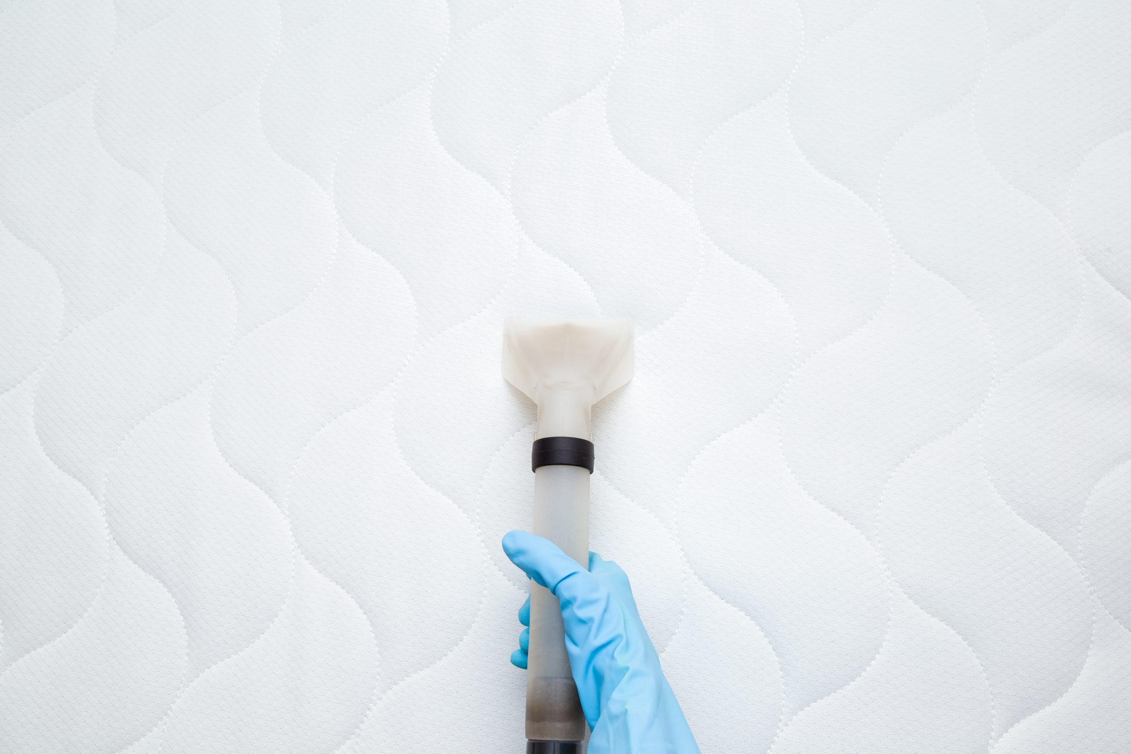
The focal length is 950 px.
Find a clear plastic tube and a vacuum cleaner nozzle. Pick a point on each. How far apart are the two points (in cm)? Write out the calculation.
Clear plastic tube: at (546, 613), depth ≈ 61.2 cm
Vacuum cleaner nozzle: at (567, 366), depth ≈ 66.3 cm
Gap across the image ≈ 16.0 cm
Depth gap = 66.3 − 61.2 = 5.1 cm
Total distance = √(gap across the image² + depth gap²) = √(16.0² + 5.1²) = 16.8 cm
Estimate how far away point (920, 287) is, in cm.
71.1
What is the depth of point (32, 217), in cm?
76.3
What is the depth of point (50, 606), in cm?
68.0
